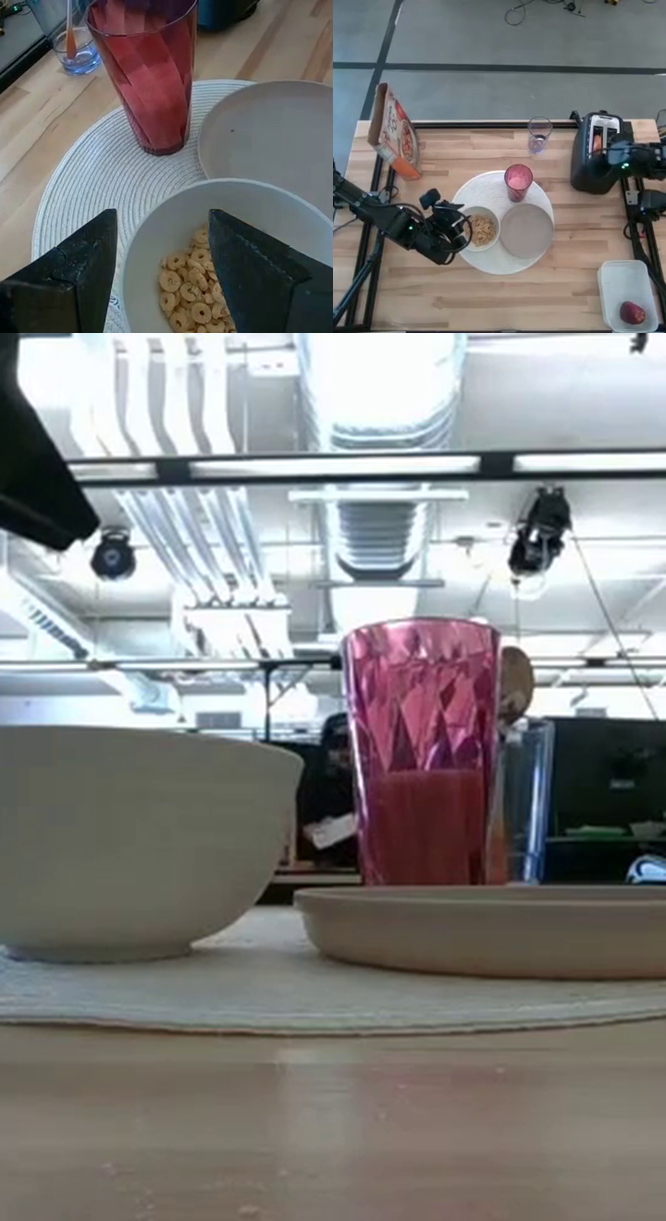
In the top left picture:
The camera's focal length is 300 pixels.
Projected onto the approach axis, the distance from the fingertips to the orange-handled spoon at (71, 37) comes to 36.6cm.
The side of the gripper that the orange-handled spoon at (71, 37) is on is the left.
